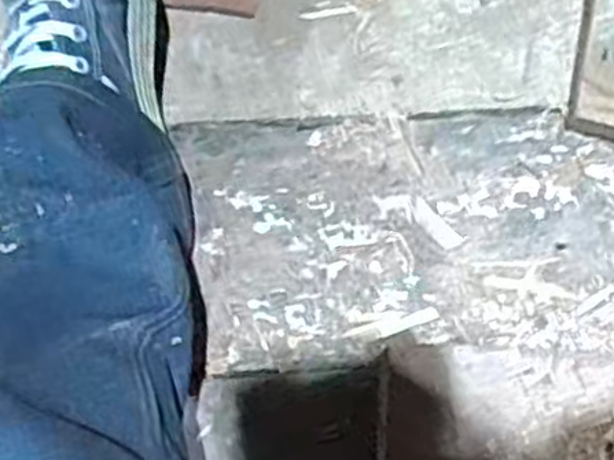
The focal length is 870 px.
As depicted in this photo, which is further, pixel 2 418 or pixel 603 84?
pixel 603 84

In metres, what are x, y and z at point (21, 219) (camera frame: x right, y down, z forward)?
(-0.139, -0.004, 0.461)

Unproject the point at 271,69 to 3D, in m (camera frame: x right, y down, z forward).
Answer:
(-0.023, -0.114, 0.642)

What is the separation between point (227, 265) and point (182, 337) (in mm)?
130

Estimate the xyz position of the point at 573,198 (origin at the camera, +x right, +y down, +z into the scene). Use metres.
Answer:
(0.180, -0.022, 0.571)

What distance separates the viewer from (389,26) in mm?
637

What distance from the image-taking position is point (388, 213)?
592mm

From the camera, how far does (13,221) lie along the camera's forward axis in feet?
1.510

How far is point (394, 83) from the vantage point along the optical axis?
622mm

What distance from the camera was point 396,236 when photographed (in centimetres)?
58.5

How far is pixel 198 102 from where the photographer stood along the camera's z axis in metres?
0.641

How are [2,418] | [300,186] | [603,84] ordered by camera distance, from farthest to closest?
[300,186] > [603,84] > [2,418]

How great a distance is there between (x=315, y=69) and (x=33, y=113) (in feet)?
0.757

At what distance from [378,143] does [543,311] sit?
0.537 feet

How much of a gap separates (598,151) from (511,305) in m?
0.125

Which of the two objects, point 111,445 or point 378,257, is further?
point 378,257

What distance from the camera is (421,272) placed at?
0.575 metres

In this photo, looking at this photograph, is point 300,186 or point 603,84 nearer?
point 603,84

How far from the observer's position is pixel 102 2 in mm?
554

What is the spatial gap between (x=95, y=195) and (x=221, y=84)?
20.8cm

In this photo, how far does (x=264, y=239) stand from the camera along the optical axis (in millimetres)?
599

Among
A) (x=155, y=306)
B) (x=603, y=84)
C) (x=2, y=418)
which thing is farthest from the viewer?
(x=603, y=84)
